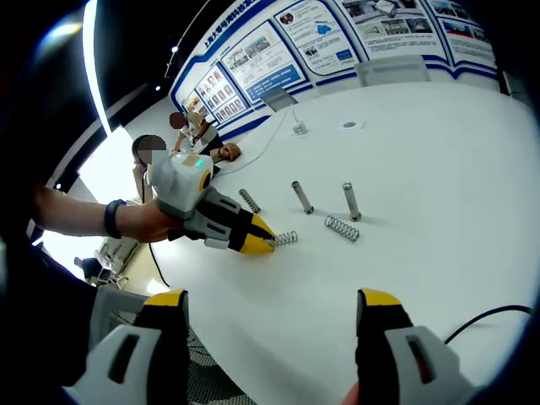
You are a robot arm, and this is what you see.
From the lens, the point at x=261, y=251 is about 246 millimetres away.
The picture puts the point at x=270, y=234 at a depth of 264 millimetres.
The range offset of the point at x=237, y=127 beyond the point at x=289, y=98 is 1332 millimetres.
